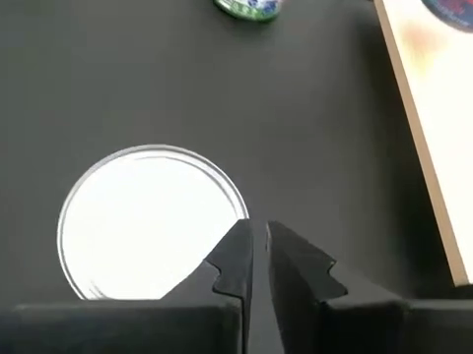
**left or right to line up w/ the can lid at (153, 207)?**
left

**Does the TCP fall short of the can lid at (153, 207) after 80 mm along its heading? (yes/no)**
No.

